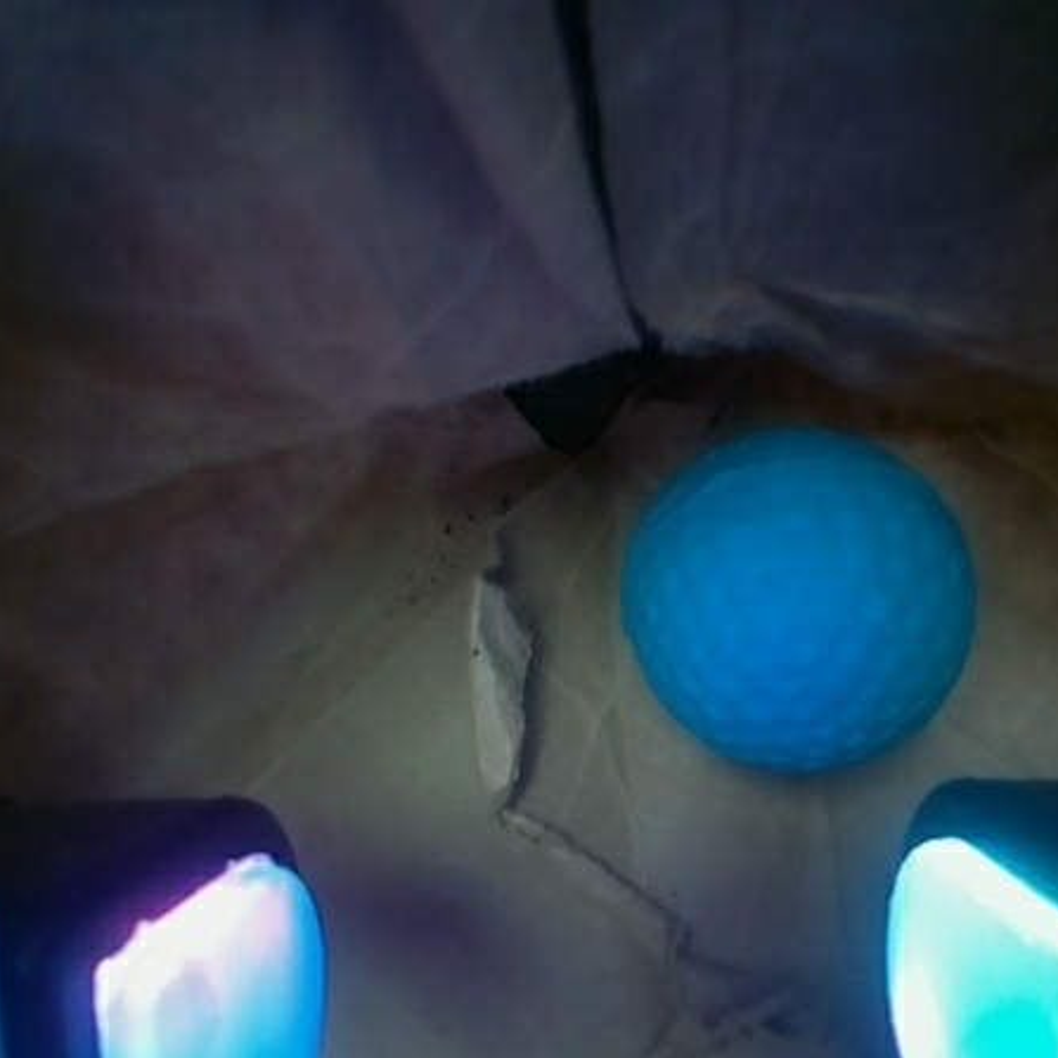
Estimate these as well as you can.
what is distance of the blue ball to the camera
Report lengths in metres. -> Close to 0.078 metres.
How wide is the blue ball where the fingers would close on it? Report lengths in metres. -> My estimate is 0.038 metres.
